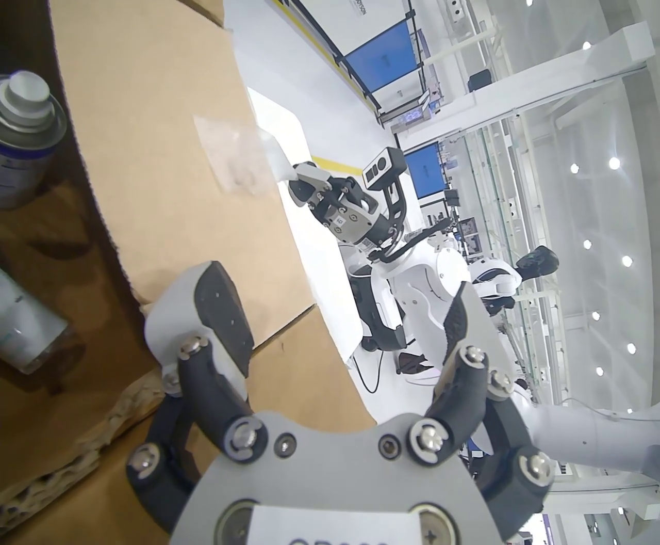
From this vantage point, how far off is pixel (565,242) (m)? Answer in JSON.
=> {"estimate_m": 5.362}
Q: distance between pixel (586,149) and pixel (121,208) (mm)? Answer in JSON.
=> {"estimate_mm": 7520}
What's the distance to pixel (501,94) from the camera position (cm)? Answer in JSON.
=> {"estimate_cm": 473.0}
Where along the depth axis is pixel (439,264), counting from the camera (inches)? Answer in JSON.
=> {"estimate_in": 12.6}
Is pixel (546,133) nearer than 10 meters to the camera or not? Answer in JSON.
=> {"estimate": true}
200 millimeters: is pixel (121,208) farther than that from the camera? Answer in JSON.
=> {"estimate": false}
